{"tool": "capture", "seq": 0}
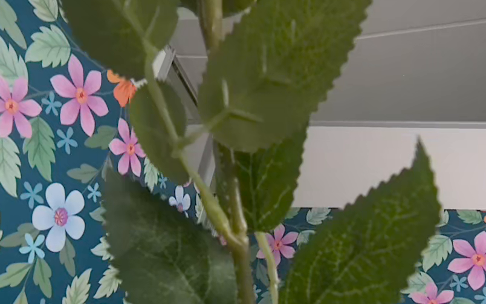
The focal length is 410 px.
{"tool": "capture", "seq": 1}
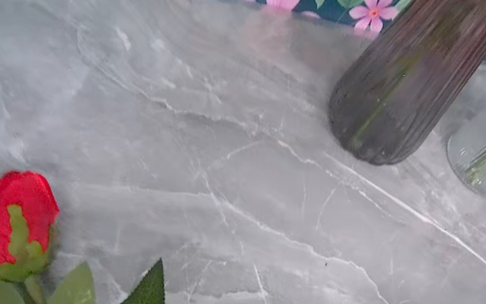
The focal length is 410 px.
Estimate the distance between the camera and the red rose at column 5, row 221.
23.3cm
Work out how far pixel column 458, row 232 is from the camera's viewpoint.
39.7cm
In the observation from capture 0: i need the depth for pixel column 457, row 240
71.5cm
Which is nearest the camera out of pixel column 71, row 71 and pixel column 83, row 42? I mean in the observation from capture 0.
pixel column 83, row 42
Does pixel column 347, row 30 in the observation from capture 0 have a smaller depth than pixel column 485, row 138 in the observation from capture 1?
yes
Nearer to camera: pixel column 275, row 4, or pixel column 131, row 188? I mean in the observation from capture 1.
pixel column 131, row 188
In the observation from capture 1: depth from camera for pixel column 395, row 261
35.4cm
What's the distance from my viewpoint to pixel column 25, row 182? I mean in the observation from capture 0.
54.3cm
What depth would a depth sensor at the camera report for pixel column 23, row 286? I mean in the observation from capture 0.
52.9cm
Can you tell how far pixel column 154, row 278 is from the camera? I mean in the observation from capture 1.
26.6cm
